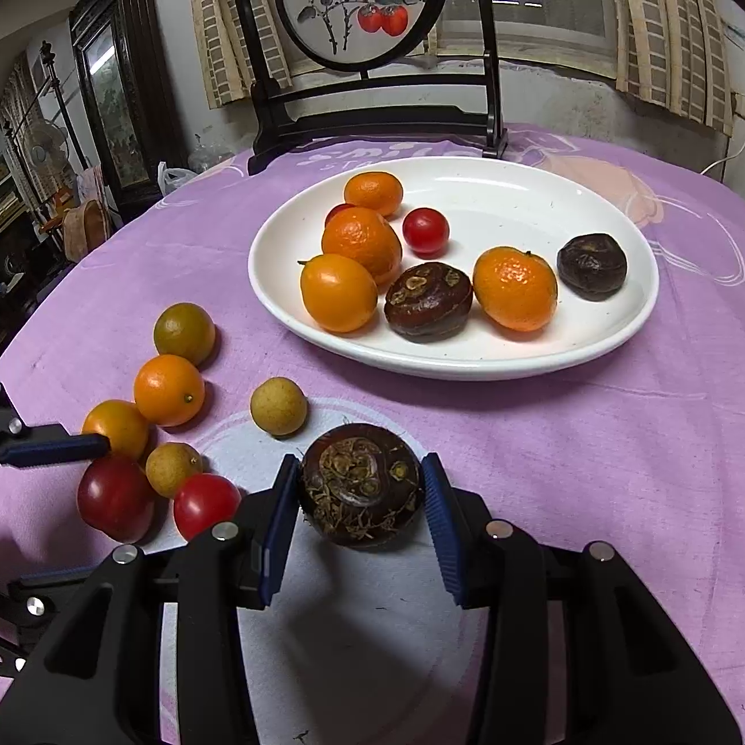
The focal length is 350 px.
1. How much jaw opening does the dark fruit at (363, 487) require, in mm? Tell me briefly.
roughly 38 mm
2. What's the z-distance of the white plate from the camera, in mm? Answer in a sentence.
The white plate sits about 249 mm away.
3. What distance is the glossy red round tomato at (207, 500) from the camera at, in mm? Tell me briefly.
Roughly 114 mm from the viewpoint.
